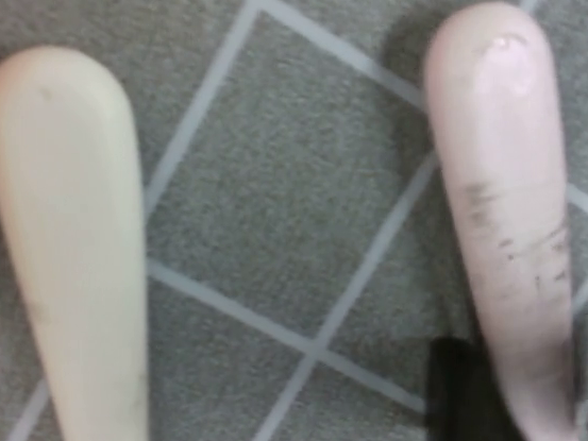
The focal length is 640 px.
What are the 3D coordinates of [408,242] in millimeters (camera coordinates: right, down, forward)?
(21, 4, 115)

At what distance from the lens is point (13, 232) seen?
10.1 centimetres

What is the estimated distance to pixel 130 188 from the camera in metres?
0.103

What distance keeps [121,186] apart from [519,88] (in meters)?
0.062

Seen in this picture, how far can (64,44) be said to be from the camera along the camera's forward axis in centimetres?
10.1

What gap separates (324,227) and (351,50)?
0.100 ft

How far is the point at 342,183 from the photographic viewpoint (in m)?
0.111

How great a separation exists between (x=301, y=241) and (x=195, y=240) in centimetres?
1.9

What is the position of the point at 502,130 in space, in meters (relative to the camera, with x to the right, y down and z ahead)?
(0.031, -0.013, 0.096)

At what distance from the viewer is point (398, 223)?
0.374 feet

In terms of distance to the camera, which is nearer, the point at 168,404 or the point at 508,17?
the point at 508,17

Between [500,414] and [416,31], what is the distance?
6.1 cm

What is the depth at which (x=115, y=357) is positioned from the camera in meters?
0.108

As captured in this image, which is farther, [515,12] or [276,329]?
[276,329]

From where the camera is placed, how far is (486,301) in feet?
0.357

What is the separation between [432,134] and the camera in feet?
0.363

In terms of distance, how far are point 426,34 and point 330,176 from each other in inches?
1.11

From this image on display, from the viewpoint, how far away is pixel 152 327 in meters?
0.114

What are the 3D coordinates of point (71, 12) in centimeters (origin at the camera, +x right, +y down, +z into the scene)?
(-3.4, -3.2, 10.0)
